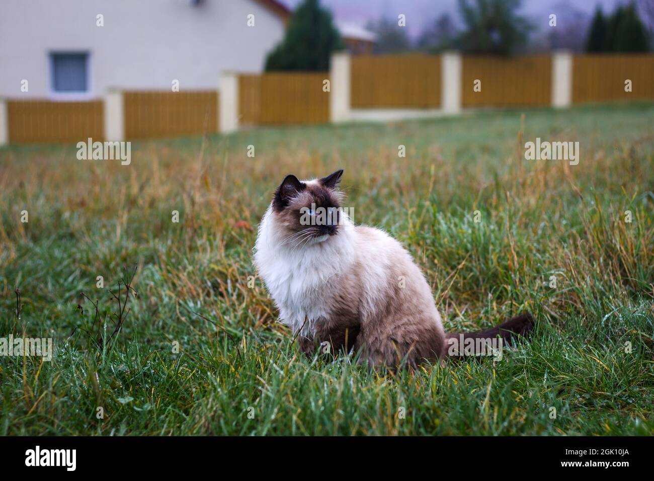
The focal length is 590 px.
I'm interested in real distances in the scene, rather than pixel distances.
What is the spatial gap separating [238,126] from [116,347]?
16.9 meters

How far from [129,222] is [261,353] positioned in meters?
2.97

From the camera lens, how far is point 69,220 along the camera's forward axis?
6.01 m

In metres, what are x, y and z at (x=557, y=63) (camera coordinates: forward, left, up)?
(21.44, -8.44, 6.47)

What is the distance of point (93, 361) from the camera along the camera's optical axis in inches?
124

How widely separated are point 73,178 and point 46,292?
13.1 ft

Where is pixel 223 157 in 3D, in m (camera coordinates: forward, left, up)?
(8.86, 1.57, 1.25)

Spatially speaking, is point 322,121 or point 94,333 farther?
point 322,121

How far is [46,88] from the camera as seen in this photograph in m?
18.1

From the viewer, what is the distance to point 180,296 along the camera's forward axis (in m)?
4.42

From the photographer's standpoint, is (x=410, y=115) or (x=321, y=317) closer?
(x=321, y=317)

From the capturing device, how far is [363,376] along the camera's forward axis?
10.6 ft

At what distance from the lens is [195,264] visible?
4605mm

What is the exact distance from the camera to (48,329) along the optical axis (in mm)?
4230

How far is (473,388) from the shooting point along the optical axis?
3004 mm

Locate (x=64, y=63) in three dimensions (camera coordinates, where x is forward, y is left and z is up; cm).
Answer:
(1828, 820, 551)

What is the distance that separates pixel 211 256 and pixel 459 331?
79.6 inches

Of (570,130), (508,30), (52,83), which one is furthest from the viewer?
(508,30)

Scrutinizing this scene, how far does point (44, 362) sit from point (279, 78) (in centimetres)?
1737

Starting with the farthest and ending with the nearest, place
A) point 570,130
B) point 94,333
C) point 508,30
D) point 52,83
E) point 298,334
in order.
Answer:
point 508,30, point 52,83, point 570,130, point 94,333, point 298,334

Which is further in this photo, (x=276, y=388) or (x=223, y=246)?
(x=223, y=246)

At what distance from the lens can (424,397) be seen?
2764 millimetres

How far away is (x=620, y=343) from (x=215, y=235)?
3.17 meters
